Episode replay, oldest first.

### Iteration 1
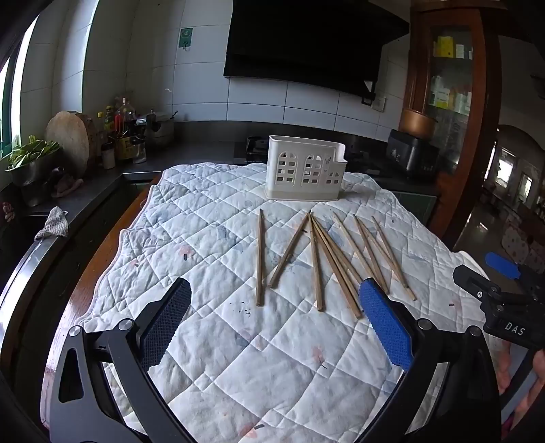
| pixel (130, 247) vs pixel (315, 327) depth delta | 7.1 cm |
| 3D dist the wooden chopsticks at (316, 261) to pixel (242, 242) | 13.1 cm |
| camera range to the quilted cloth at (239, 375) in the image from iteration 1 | 17.1 cm |

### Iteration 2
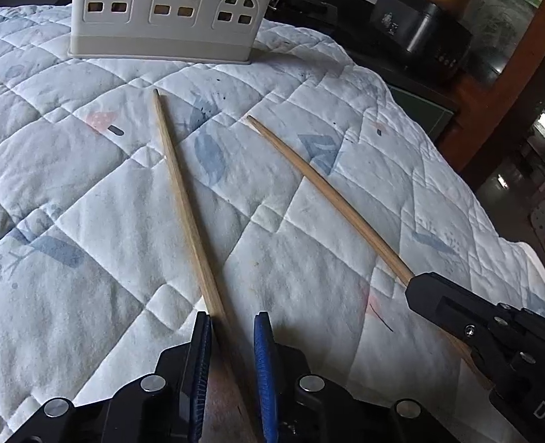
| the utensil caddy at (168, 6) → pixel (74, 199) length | 21.1 cm |
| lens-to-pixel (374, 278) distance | 18.5 cm |
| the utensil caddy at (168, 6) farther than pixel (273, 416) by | 16.6 cm |
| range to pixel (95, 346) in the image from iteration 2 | 10.4 cm |
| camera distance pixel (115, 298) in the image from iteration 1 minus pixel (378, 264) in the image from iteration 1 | -13.1 cm |
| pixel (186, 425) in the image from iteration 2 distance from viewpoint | 6.2 cm |
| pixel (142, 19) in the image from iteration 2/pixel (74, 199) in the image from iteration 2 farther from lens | pixel (142, 19) in the image from iteration 2 |
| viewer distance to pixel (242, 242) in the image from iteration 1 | 36.0 cm |
